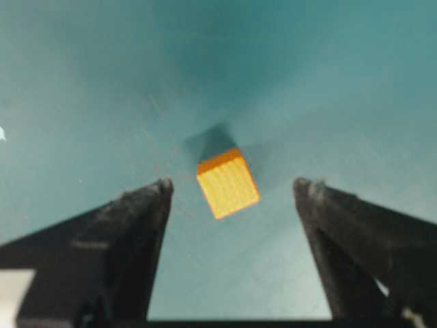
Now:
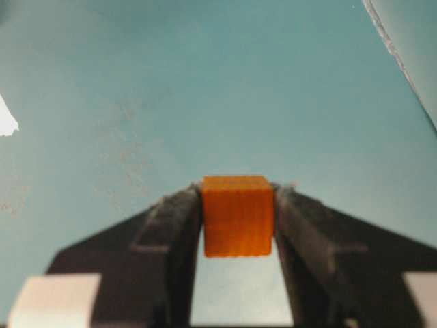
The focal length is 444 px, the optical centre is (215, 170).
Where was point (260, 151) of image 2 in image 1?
[363, 181]
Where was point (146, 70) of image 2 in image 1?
[197, 74]
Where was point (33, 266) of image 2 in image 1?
out of view
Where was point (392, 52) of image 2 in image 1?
out of view
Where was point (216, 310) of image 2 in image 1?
out of view
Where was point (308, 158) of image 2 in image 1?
[433, 187]
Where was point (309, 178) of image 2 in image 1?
[434, 215]
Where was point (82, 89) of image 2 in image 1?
[108, 106]
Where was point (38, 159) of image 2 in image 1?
[54, 204]
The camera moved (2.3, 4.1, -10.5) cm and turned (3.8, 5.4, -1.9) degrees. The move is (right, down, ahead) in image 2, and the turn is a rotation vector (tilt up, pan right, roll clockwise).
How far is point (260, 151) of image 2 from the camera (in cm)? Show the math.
Match in image 1: (363, 181)
Lens distortion: small
With the camera's turn undone = (363, 181) rotated by (-3.8, -5.4, 1.9) degrees = (317, 214)
Parallax in y = 214 - 151 = 63 px
Pixels from centre = 214 - 170 = 44 px
Depth = (focal length × move down - pixels from centre × move ahead) / parallax = (444 × 4.1 - 44 × (-10.5)) / 63 = (1820.4 - (-462)) / 63 = 2282.4 / 63 = 36.2 cm
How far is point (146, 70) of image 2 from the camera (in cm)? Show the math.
Match in image 1: (197, 74)
Lens distortion: small
With the camera's turn undone = (197, 74) rotated by (-3.8, -5.4, 1.9) degrees = (158, 103)
Parallax in y = 103 - 70 = 33 px
Pixels from centre = 103 - 170 = -67 px
Depth = (focal length × move down - pixels from centre × move ahead) / parallax = (444 × 4.1 - (-67) × (-10.5)) / 33 = (1820.4 - 703.5) / 33 = 1116.9 / 33 = 33.8 cm
